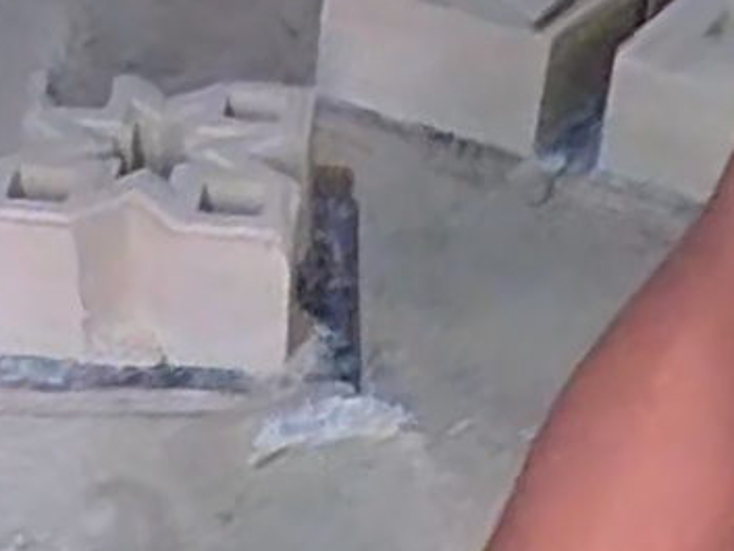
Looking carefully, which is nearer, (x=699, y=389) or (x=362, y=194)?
(x=699, y=389)

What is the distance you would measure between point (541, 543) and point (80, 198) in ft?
1.912

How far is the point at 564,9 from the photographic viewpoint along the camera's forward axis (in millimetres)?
1278

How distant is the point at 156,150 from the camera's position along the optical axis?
946 mm

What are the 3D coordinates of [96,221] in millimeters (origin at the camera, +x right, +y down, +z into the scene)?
(-164, -33, 870)

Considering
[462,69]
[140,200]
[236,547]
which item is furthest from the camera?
[462,69]

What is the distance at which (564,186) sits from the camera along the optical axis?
45.05 inches

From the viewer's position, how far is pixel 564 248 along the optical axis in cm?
107.5

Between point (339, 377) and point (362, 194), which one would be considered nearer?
point (339, 377)

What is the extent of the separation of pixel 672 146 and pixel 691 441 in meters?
0.844

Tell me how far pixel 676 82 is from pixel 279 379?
464mm

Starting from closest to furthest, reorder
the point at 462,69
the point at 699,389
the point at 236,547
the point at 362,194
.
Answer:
the point at 699,389, the point at 236,547, the point at 362,194, the point at 462,69

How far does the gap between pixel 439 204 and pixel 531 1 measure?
0.272 m

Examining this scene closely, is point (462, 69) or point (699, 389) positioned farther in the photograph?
point (462, 69)

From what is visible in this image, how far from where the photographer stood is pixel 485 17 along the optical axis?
4.112ft

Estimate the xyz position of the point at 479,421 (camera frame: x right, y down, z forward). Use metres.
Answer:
(0.069, 0.090, 0.904)

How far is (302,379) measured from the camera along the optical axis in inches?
35.71

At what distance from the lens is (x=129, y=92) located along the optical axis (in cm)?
103.3

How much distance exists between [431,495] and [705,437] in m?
0.514

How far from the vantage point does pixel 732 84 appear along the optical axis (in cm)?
118.8

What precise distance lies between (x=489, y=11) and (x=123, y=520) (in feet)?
2.048

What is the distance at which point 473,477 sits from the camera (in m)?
0.865

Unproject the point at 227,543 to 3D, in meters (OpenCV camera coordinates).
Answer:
(-0.078, 0.150, 0.805)
